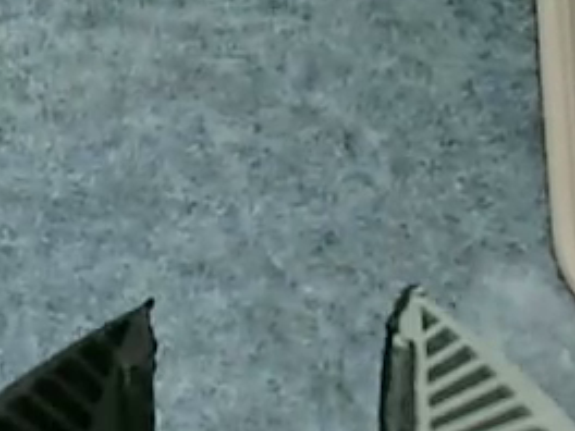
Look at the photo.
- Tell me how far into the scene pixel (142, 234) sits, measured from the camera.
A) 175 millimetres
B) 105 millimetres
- A
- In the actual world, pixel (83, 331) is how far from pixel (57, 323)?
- 5 millimetres
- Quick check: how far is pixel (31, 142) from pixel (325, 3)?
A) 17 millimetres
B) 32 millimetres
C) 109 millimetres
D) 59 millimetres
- D
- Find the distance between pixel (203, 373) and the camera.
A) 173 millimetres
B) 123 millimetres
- A
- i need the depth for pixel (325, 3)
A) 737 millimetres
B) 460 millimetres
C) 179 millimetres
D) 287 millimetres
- C
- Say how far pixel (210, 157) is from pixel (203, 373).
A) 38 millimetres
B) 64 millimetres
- A
